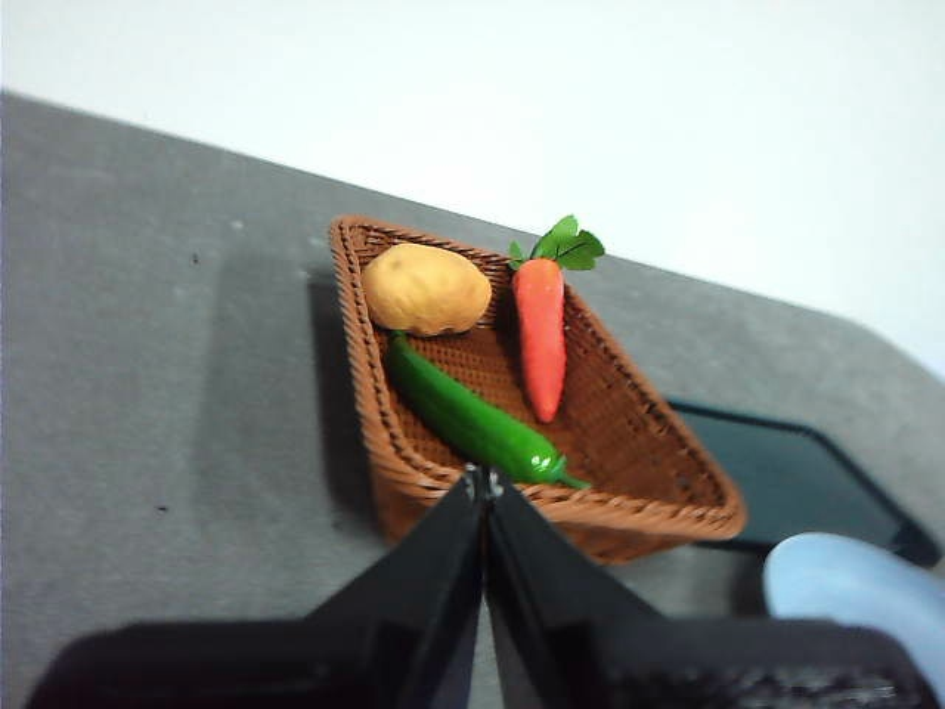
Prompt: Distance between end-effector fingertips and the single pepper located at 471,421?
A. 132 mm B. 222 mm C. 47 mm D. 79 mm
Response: B

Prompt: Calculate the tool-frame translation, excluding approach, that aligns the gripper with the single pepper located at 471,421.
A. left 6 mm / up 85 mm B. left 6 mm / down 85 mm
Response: B

